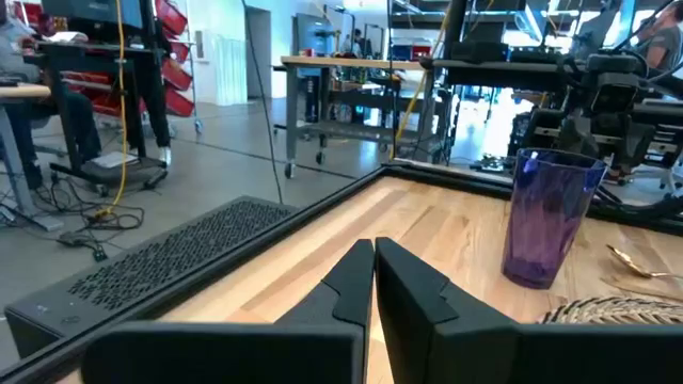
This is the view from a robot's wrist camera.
Q1. Does point (618, 256) fall at a range of less than 1 meter from the camera?
A: No
B: Yes
A1. B: Yes

Q2. Less than 4 meters between the lens and point (30, 207)?
A: No
B: Yes
A2. B: Yes

Q3. Ranking point (66, 65) and point (288, 157) by distance from the camera, which comes out farther?
A: point (288, 157)
B: point (66, 65)
A3. A: point (288, 157)

Q4. Is point (175, 21) less than 2 meters from the camera?
A: Yes
B: No
A4. B: No

Q5. Which is at less depth: point (104, 27) or point (381, 338)?
A: point (104, 27)
B: point (381, 338)
A5. B: point (381, 338)

